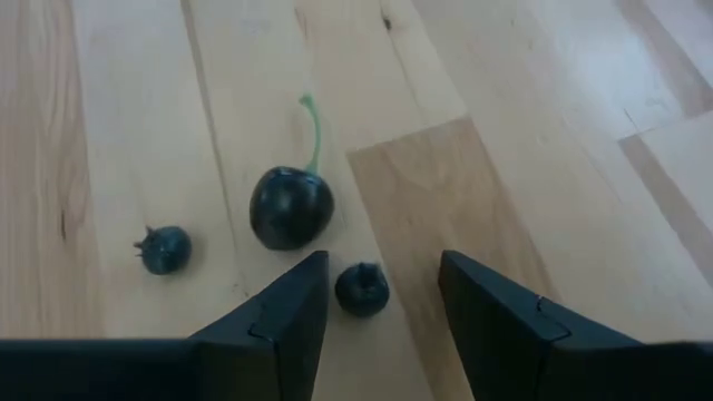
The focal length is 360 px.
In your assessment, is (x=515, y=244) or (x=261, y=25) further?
(x=261, y=25)

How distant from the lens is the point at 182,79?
0.136 meters

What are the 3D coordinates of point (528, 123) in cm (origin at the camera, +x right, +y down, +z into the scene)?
(5.9, -2.8, 12.6)

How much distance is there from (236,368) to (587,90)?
0.472 ft

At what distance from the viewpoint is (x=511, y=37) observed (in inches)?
5.41

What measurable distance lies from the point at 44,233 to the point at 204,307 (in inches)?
2.44

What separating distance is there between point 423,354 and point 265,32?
130 millimetres

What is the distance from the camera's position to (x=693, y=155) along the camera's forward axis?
12.0 centimetres

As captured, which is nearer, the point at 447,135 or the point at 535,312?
the point at 535,312

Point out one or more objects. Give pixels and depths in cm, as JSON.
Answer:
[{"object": "green stem", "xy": [316, 142], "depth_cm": 12.6}, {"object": "tiny dark round berry", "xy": [362, 289], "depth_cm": 10.2}]

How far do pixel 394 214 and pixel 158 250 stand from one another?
7.2 centimetres

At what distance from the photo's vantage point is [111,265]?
0.114 m

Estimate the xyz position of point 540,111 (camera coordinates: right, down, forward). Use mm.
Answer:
(64, -33, 127)

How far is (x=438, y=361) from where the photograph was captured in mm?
102

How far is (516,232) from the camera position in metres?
0.113

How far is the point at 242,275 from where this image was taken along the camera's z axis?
112 millimetres

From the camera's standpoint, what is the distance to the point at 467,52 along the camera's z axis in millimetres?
136

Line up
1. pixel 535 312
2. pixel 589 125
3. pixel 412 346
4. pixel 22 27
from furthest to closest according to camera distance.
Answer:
pixel 22 27, pixel 589 125, pixel 412 346, pixel 535 312
